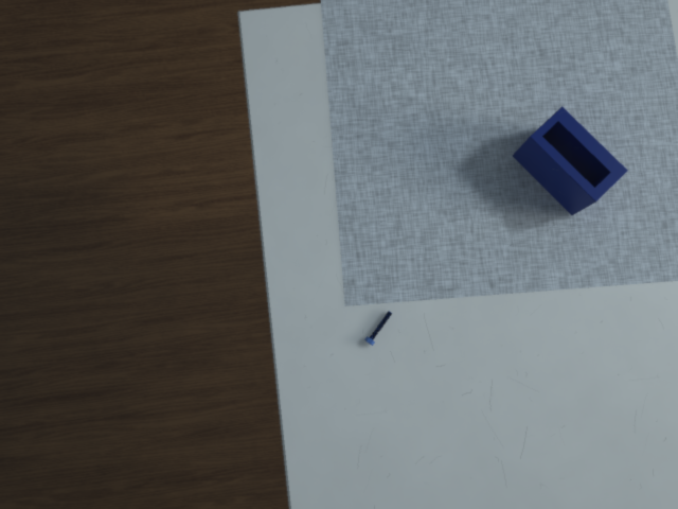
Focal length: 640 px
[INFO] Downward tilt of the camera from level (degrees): 81°
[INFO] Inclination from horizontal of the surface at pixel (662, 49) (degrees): 0°
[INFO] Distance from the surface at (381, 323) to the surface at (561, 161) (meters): 0.207 metres
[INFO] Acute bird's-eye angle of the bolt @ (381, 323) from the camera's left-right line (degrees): 54°
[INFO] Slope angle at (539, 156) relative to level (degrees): 90°
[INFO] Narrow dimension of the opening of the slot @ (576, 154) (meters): 0.020 metres
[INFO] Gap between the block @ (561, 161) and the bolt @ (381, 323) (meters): 0.184 metres
